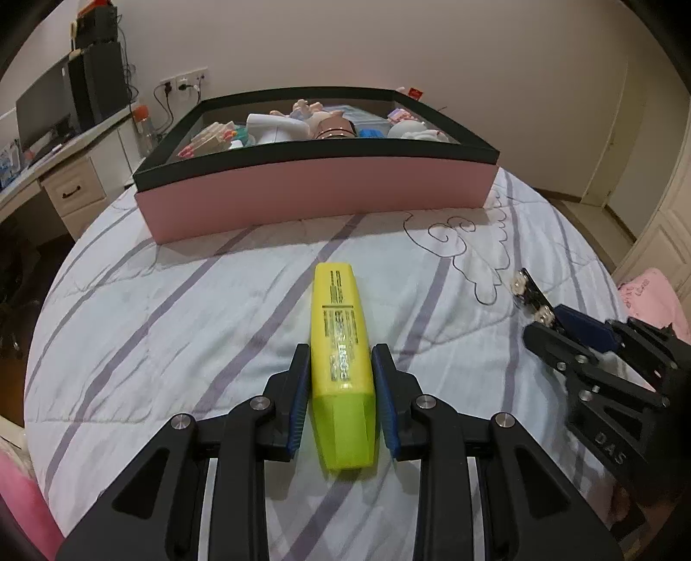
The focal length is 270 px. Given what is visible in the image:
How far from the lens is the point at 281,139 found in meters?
0.19

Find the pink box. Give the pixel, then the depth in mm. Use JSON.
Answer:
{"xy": [319, 189], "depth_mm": 169}

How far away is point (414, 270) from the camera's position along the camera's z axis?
157 mm

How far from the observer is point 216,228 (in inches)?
6.66

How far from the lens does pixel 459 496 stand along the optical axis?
41mm

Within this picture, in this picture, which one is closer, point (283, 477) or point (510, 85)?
point (283, 477)

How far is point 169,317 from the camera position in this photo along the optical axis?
0.12m

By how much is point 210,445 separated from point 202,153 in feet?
0.65

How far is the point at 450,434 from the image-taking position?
2.42 inches

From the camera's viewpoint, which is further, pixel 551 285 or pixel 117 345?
pixel 551 285

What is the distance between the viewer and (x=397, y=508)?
0.07 m

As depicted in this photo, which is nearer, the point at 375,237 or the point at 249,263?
the point at 249,263

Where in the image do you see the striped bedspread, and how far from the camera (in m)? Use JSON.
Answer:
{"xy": [173, 311], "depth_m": 0.127}

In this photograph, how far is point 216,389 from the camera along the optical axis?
10.3 centimetres

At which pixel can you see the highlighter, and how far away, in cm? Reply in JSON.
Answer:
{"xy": [341, 357], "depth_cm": 10.6}

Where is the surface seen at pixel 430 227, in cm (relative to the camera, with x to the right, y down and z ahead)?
(6.7, -4.2, 18.5)

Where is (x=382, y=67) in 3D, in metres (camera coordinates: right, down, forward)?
(0.213, -1.071, 0.976)

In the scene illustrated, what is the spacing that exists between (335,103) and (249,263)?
28.8 centimetres

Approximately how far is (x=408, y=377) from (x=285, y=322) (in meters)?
0.07

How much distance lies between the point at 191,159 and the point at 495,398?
213 millimetres
